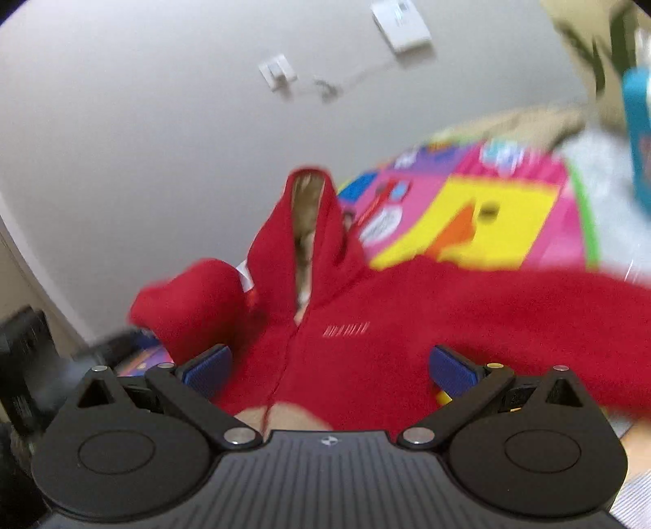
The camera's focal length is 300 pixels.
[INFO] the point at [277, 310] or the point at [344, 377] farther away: point at [277, 310]
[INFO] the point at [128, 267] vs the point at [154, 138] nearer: point at [154, 138]
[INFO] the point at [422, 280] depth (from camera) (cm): 30.8
